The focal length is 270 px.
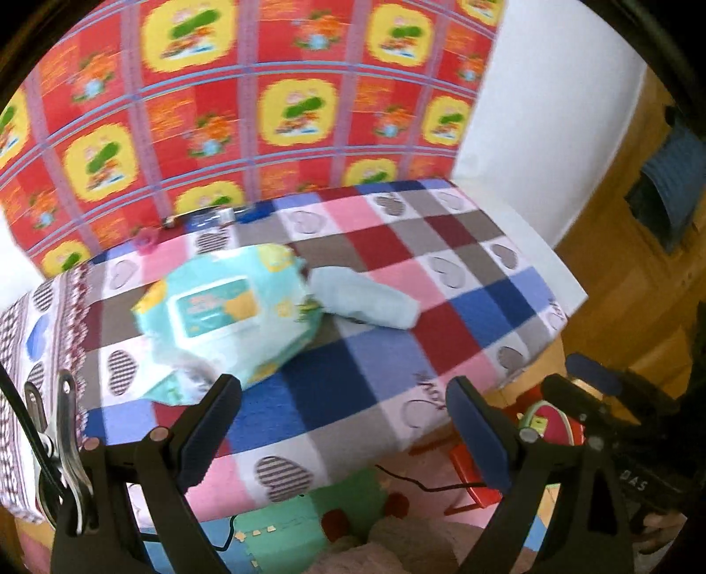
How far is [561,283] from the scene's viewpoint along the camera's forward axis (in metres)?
0.399

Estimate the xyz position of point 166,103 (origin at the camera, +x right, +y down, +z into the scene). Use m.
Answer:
(-0.219, -0.249, 0.215)

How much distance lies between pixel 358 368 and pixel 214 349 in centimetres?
14.4

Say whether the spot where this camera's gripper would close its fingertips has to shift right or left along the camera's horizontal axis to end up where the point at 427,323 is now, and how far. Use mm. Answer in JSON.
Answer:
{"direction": "right", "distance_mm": 104}

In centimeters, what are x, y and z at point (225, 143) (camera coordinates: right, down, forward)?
(-16.3, -22.3, 31.0)

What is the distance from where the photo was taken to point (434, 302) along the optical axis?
1.086ft

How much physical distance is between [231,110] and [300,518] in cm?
110.1

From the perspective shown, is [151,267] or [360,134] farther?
[360,134]

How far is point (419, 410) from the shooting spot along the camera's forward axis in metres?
0.250

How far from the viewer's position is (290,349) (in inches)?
9.68

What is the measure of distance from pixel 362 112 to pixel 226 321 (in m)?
0.367

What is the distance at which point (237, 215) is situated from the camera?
0.381 m

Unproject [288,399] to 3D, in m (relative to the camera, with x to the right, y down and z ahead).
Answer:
(-0.051, 0.094, 0.246)

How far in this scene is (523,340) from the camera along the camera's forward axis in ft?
1.024

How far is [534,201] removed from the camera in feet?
2.703

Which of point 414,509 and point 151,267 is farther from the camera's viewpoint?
point 414,509

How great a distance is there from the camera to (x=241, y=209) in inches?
15.16

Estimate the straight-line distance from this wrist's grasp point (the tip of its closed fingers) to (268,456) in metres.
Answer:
0.146

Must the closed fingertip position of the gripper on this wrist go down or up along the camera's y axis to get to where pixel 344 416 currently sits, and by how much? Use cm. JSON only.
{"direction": "down", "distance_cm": 7.4}

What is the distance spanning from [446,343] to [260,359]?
208 mm

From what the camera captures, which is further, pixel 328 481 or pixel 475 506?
pixel 475 506

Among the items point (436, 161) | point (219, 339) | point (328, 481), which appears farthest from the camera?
point (436, 161)

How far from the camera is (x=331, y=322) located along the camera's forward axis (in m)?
0.300

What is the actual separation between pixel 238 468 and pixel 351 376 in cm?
14.5

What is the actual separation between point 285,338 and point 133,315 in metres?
0.218

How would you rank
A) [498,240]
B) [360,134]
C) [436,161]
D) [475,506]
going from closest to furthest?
[360,134] < [498,240] < [436,161] < [475,506]

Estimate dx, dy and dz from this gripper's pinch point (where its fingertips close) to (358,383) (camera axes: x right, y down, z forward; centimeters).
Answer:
(1.8, 4.7, 13.2)
